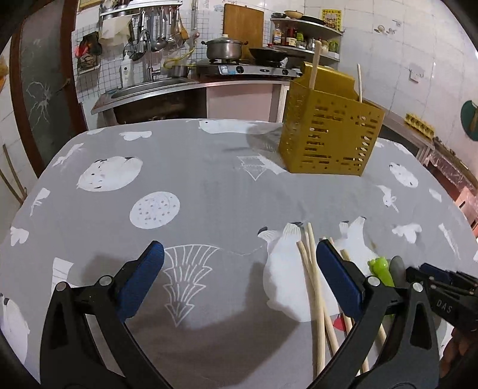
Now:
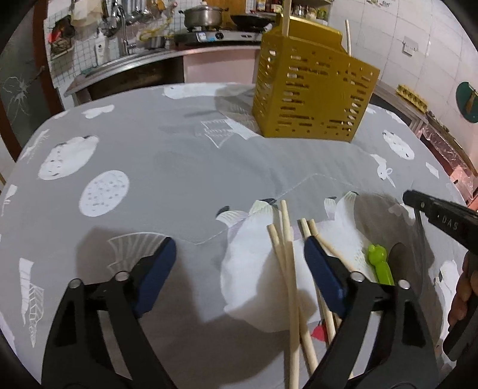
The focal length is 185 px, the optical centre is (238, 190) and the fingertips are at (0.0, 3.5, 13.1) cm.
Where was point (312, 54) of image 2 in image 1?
[331, 104]
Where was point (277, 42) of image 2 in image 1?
[304, 94]
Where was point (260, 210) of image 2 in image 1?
[291, 231]
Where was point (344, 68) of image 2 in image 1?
[356, 113]
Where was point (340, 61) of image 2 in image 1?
[353, 108]
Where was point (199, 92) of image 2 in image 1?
[231, 128]
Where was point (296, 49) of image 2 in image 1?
[319, 100]
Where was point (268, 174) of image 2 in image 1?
[295, 203]
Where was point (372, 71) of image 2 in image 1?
[379, 113]
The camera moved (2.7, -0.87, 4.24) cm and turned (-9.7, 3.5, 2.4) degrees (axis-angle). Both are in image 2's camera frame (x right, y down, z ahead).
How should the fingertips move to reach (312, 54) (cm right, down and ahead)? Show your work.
In image 1: (331, 104)
Lens distortion: too large to triangulate
Depth: about 14.4 cm
Right of the camera: about 7.8 cm
Down from the camera: about -14.3 cm
Offset = (right, down, depth) - fingertips = (7.8, -14.3, 14.4) - (0.0, 3.5, 13.1) = (7.8, -17.8, 1.3) cm
Is that point where the fingertips would close? no
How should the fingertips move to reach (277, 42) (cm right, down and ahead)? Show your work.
In image 1: (304, 94)
Lens distortion: too large to triangulate
Depth: about 14.1 cm
Right of the camera: about 4.0 cm
Down from the camera: about -15.1 cm
Offset = (right, down, depth) - fingertips = (4.0, -15.1, 14.1) - (0.0, 3.5, 13.1) = (4.0, -18.6, 1.0) cm
Is that point where the fingertips would close? no
